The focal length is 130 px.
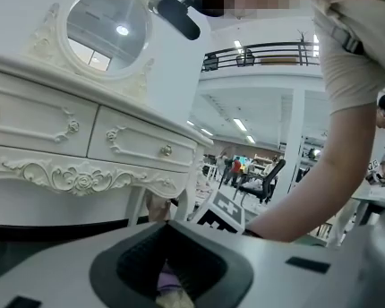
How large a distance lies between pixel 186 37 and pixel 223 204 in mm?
1250

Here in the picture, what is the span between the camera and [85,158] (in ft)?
0.75

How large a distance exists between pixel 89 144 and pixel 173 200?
57.2cm

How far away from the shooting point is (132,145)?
12.08 inches

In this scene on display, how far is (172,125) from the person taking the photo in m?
0.38

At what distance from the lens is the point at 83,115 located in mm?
205

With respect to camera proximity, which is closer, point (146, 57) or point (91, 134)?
point (91, 134)

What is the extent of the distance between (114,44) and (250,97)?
361.1 centimetres

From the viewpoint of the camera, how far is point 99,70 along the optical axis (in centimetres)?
47.0

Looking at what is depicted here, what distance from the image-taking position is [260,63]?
2861 millimetres

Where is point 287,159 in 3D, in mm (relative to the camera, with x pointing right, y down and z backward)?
(1576, 96, -2112)

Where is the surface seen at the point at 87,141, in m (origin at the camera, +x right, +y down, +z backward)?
(-0.213, -0.026, -0.225)

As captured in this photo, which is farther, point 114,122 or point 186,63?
point 186,63

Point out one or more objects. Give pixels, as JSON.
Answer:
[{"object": "oval mirror", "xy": [104, 28]}]

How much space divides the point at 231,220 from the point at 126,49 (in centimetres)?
88.9

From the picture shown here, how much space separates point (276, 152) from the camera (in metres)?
5.47

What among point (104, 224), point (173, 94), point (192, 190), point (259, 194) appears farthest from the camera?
point (259, 194)

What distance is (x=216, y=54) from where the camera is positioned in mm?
3543
